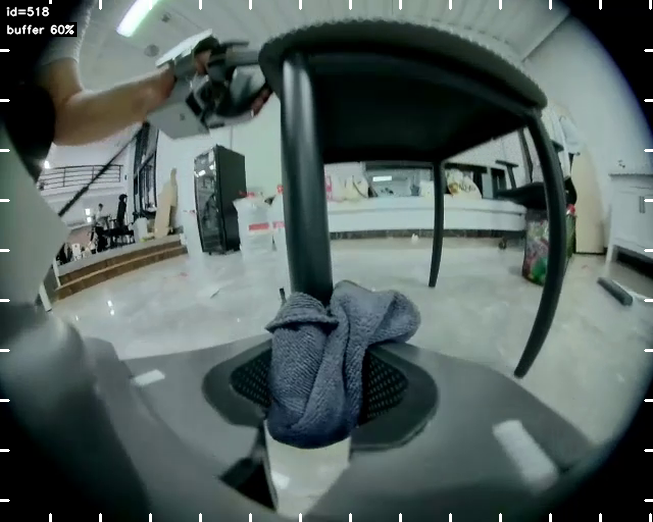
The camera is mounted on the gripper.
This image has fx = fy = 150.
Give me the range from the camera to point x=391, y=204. roughly 133.9 centimeters
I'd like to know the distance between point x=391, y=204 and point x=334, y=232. roughly 62.3 centimeters
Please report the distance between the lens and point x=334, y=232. roughly 156.4 centimeters
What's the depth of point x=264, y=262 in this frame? roughly 92.0 centimeters
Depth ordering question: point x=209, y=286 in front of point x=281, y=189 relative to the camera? yep
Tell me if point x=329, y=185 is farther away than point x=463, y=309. yep
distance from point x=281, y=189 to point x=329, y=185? roughly 54.2 centimeters
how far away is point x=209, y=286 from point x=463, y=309 roughly 89.8 centimeters
